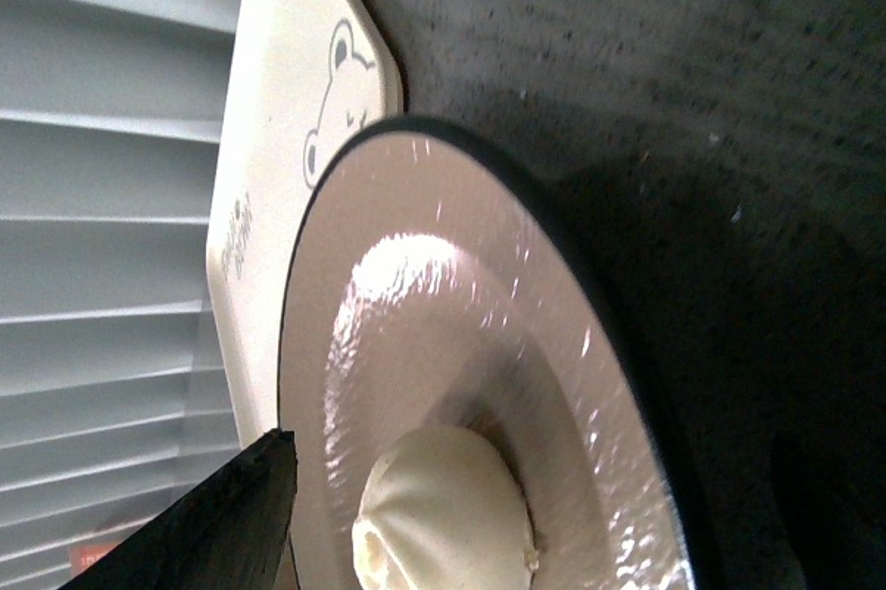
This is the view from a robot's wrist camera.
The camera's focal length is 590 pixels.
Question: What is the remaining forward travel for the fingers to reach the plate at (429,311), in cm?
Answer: Something like 8.8 centimetres.

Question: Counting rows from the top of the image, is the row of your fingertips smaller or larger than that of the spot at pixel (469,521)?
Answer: The row number is smaller for the fingertips.

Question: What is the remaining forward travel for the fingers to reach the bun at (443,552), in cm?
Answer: Something like 1.8 centimetres.

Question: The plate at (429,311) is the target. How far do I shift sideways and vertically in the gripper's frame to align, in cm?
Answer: The gripper should go 2.2 centimetres to the left and 2.3 centimetres down.

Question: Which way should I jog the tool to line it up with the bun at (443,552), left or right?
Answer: Left.

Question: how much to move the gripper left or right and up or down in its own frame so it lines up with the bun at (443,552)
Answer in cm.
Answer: To line the gripper up with the bun at (443,552) in its own frame, it should move 1.5 centimetres to the left and 5.0 centimetres down.

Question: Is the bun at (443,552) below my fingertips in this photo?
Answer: Yes.

